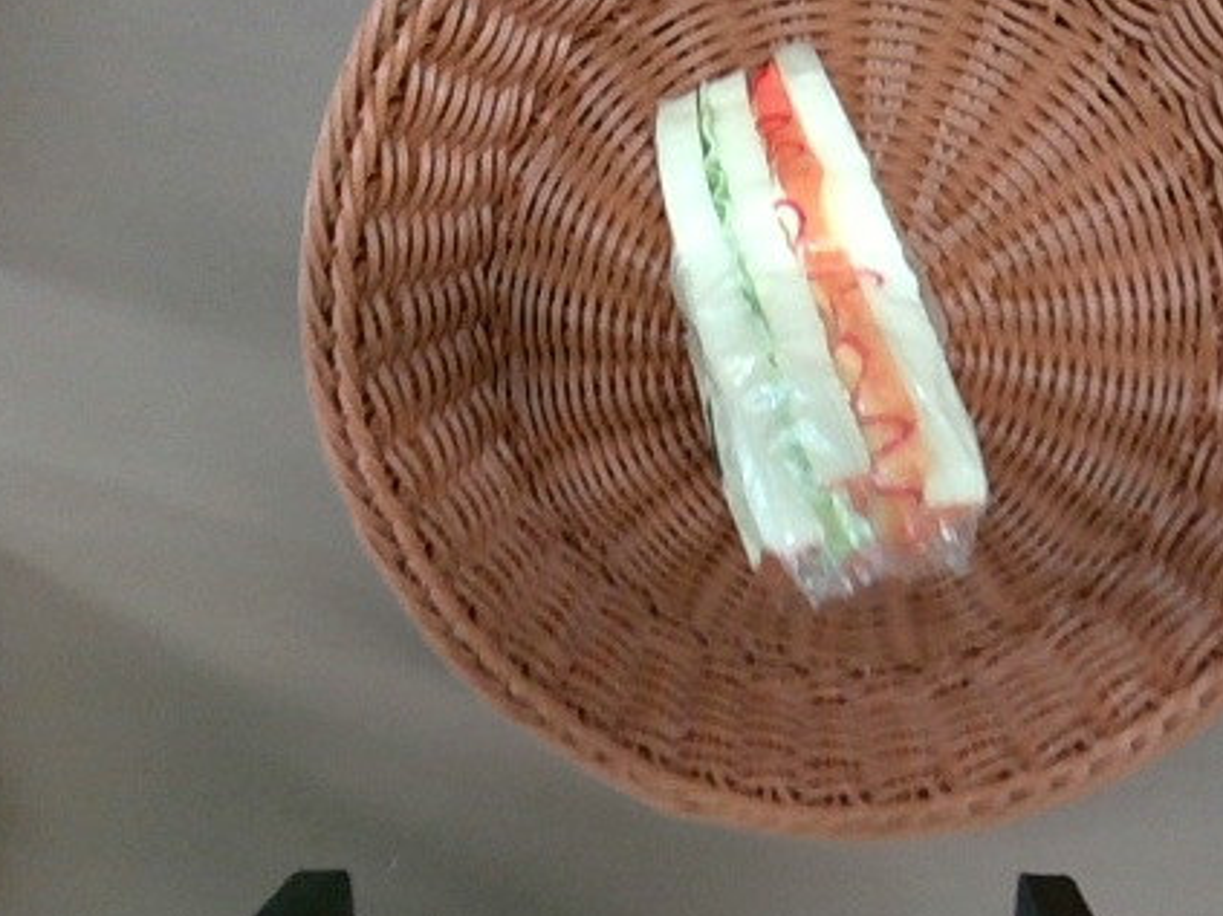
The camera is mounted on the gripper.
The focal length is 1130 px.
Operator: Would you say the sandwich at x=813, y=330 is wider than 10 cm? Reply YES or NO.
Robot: NO
